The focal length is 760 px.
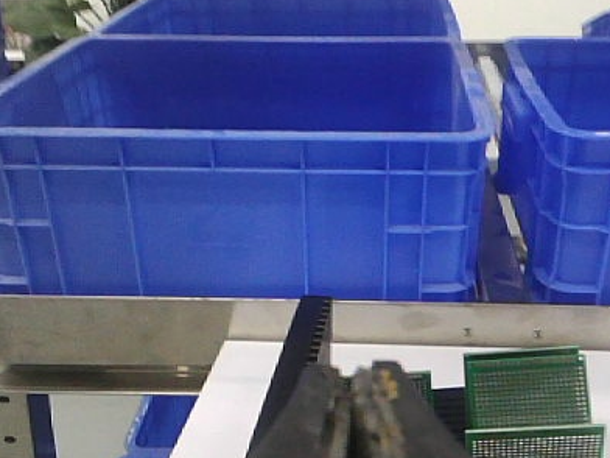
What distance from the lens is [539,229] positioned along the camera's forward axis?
61.9cm

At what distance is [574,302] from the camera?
2.015 feet

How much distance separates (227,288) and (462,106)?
10.37 inches

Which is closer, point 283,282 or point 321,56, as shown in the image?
point 283,282

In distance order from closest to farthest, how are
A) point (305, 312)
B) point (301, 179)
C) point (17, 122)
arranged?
point (305, 312), point (301, 179), point (17, 122)

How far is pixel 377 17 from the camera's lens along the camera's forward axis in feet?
3.714

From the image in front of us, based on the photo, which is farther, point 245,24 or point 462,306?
point 245,24

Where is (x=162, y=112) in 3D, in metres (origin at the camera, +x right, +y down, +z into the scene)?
(-0.165, -0.135, 0.904)

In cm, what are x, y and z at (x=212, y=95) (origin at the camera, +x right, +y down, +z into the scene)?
(-10.6, -15.3, 89.0)

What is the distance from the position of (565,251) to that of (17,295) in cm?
44.4

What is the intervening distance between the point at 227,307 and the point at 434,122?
0.370 meters

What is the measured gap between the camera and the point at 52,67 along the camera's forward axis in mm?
768

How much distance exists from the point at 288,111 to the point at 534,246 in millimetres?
363

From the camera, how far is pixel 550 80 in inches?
32.95

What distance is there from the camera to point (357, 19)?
1.137 meters

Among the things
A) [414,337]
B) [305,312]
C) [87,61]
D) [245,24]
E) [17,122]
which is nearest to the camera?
[305,312]

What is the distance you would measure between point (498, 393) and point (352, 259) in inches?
9.50

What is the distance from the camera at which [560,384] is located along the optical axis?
385 millimetres

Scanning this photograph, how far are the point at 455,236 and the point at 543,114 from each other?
0.118 m

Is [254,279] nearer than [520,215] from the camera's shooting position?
Yes

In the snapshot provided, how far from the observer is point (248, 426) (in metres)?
0.514

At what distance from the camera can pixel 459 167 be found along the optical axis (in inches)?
22.33

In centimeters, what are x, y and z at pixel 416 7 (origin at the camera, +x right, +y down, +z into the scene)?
(16.3, -32.5, 111.9)
